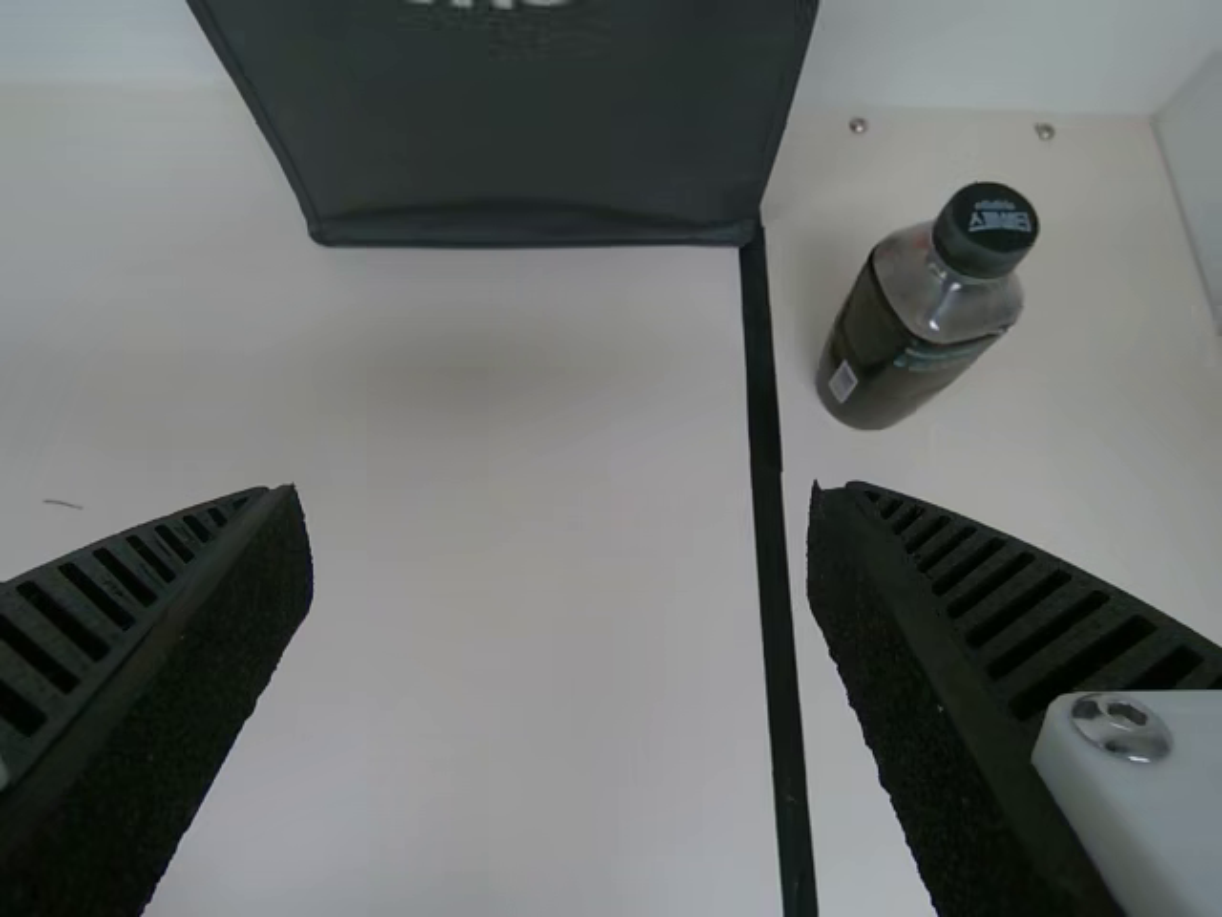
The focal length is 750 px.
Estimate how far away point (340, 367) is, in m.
0.47
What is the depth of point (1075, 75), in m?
0.53
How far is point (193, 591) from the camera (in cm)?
8.7
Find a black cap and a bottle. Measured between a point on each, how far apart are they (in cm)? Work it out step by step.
Black cap: at (986, 230), depth ≈ 31.4 cm
Bottle: at (936, 297), depth ≈ 34.1 cm
Offset across the image ≈ 2.4 cm
Depth offset = 34.1 - 31.4 = 2.7 cm
Distance = √(offset across the image² + depth offset²) = √(2.4² + 2.7²) = 3.6 cm
